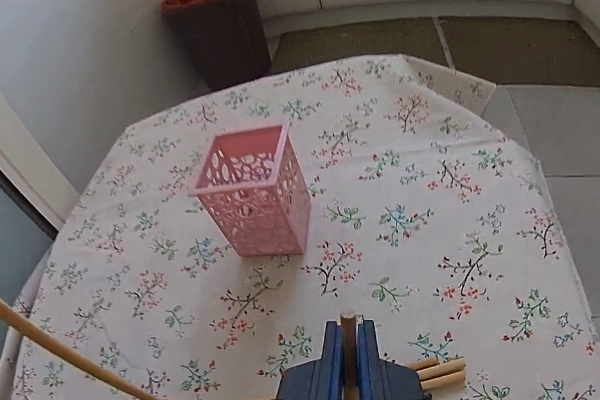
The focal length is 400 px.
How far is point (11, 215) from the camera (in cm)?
39.6
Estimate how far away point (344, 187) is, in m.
0.408
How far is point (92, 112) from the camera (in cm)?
67.1
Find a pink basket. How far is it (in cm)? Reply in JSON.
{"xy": [252, 186], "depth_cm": 28.8}
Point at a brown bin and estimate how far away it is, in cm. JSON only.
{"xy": [216, 14], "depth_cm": 82.1}
